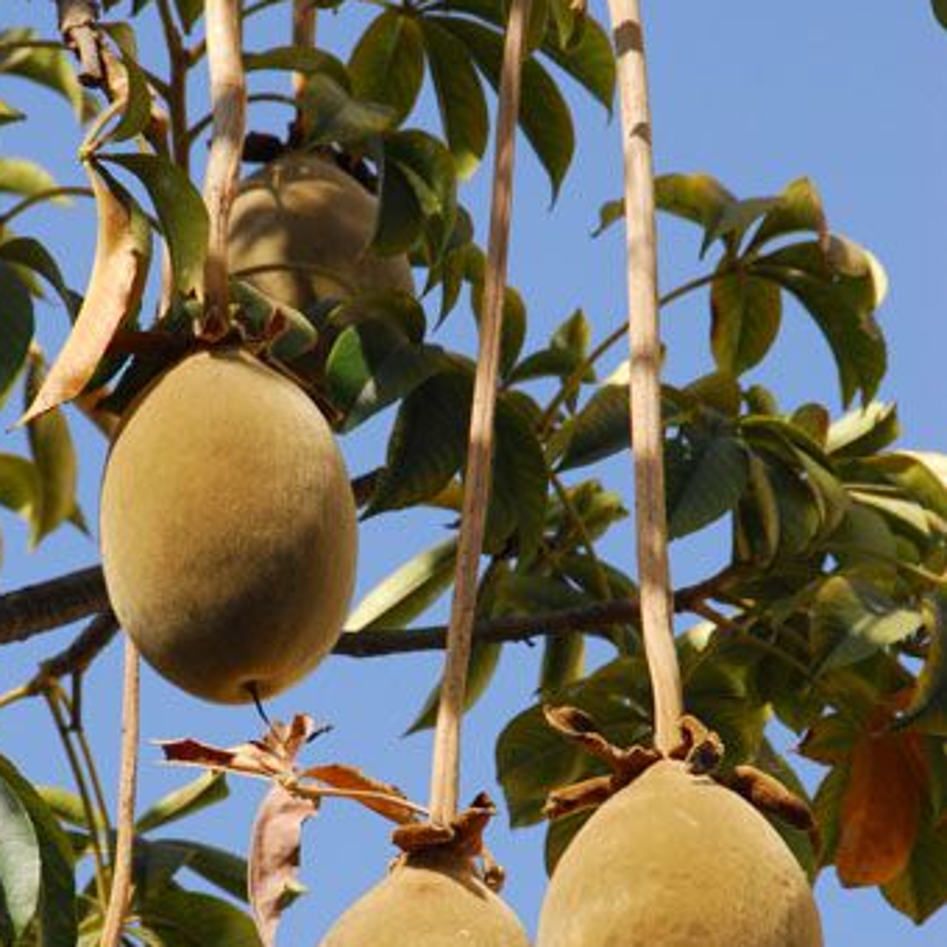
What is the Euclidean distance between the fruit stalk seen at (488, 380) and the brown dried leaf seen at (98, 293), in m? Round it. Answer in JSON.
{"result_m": 0.2}
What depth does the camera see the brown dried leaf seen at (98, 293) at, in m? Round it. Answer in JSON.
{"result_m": 1.8}
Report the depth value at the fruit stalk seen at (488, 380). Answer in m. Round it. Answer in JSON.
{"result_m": 1.7}
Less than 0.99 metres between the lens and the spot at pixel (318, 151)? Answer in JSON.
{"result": false}
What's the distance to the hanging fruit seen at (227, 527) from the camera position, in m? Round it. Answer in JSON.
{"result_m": 1.7}
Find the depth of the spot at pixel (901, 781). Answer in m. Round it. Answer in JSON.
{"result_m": 2.3}
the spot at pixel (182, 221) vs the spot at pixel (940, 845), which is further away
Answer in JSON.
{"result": "spot at pixel (940, 845)"}
